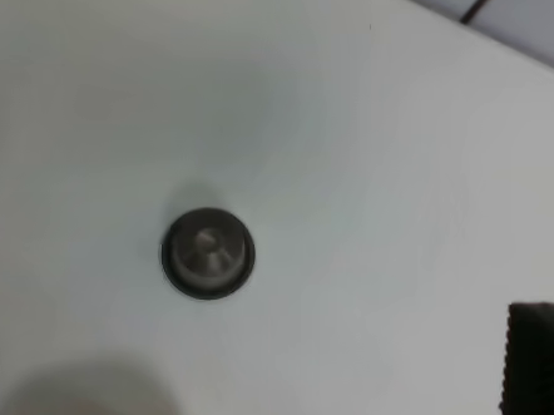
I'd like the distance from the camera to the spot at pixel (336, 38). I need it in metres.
0.310
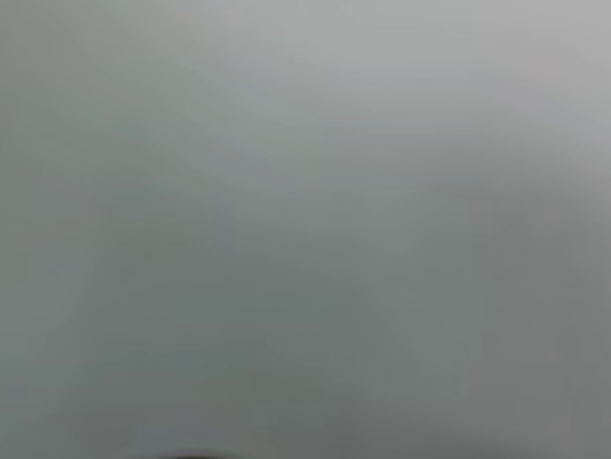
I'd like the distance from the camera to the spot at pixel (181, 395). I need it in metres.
0.133
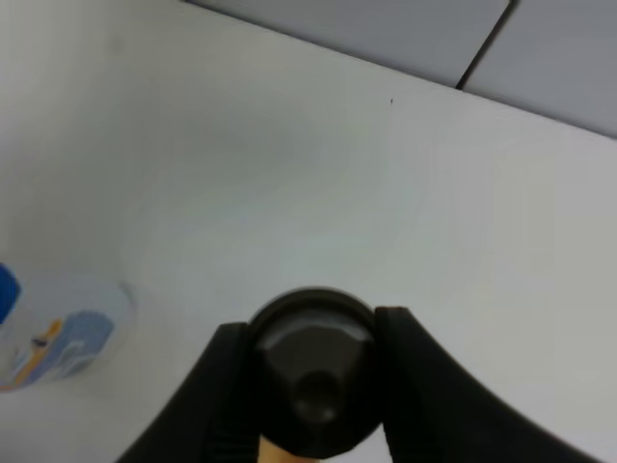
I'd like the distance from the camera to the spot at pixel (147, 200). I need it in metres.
0.327
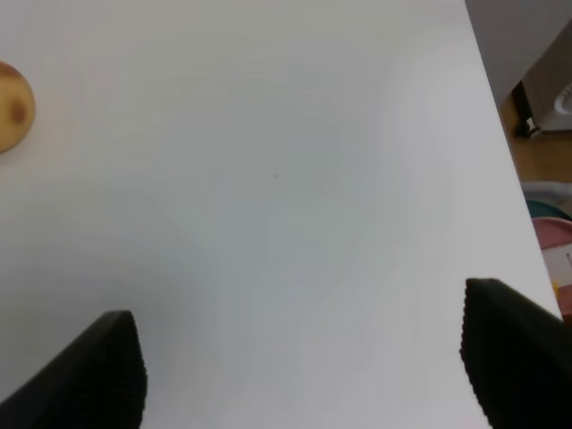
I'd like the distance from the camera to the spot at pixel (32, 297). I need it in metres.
0.394
